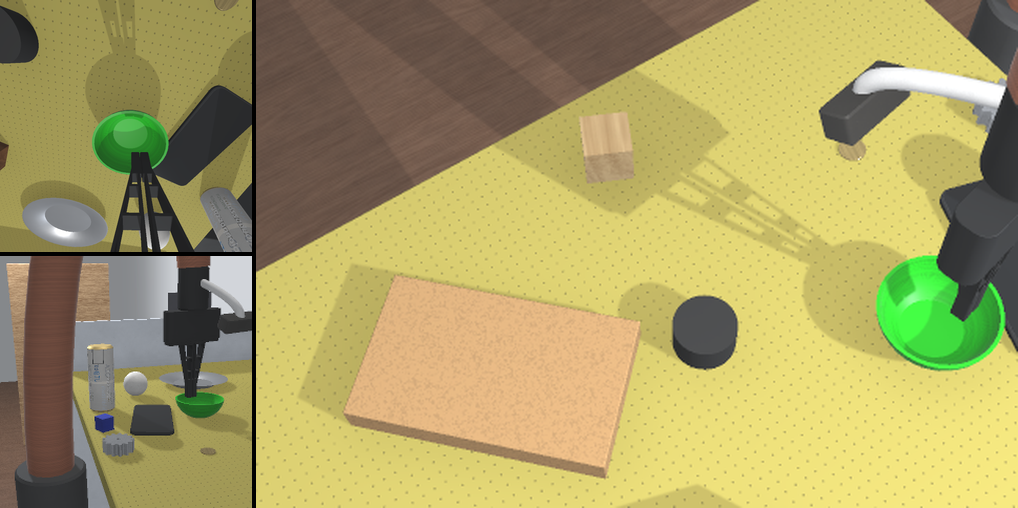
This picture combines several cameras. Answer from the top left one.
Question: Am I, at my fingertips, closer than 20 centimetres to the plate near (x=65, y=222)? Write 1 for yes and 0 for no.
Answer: 0

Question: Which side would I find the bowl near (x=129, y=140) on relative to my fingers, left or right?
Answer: Left

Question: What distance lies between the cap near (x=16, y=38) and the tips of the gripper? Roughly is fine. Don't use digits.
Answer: Seventeen centimetres

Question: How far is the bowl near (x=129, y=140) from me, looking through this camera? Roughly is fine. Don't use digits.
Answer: Twenty centimetres

